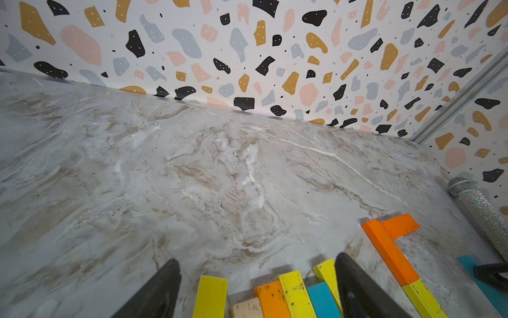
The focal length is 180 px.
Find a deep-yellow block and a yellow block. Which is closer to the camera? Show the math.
Deep-yellow block: pixel (212, 288), depth ≈ 18.4 cm
Yellow block: pixel (422, 298), depth ≈ 24.2 cm
Comparison: 18.4 < 24.2
Closer: deep-yellow block
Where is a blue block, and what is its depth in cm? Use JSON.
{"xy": [320, 294], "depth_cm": 20.8}
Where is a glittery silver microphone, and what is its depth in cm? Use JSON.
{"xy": [459, 189], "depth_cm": 43.5}
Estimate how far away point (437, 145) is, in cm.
62.2
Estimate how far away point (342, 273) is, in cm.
8.6
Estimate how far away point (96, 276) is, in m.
0.177
